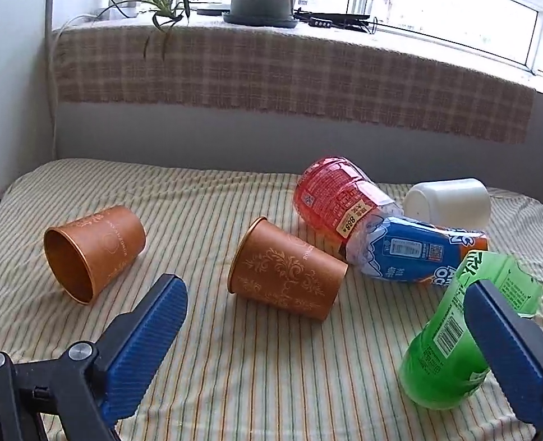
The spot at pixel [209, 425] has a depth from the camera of 8.0 in.
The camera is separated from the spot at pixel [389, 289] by 12.6 in.
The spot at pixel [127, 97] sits 20.7 in from the camera.
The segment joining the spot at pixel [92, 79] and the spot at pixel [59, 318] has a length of 16.8 in.
